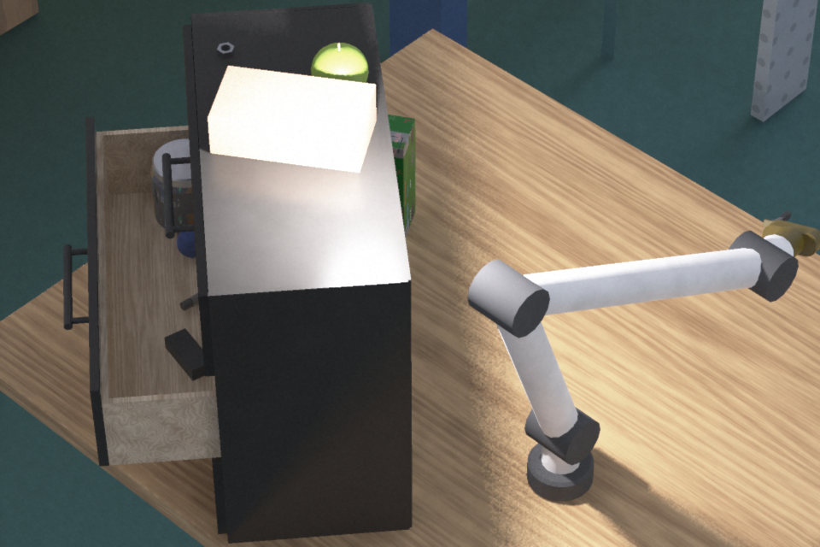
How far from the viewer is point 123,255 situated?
11.182ft

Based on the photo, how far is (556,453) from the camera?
3.246 meters

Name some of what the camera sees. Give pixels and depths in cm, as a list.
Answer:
- nut (225, 50): 326.6 cm

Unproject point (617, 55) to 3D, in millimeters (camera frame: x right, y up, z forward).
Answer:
(420, 439, 5339)

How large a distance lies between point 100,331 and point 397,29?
207.2cm

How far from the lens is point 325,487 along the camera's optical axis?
3201 mm

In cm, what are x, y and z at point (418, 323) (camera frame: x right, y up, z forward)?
(1.1, -6.7, 352.8)

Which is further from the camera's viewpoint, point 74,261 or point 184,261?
point 74,261

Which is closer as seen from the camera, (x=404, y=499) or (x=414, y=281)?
(x=404, y=499)

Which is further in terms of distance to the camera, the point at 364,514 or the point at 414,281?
the point at 414,281

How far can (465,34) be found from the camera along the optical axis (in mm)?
5102

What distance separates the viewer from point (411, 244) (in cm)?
363.9

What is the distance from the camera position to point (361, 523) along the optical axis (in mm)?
3254

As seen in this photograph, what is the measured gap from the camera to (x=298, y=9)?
3.324 metres

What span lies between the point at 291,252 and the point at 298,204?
8.1 centimetres

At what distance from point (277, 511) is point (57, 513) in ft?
4.362

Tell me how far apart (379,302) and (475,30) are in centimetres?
247.2

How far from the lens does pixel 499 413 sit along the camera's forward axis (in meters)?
3.410
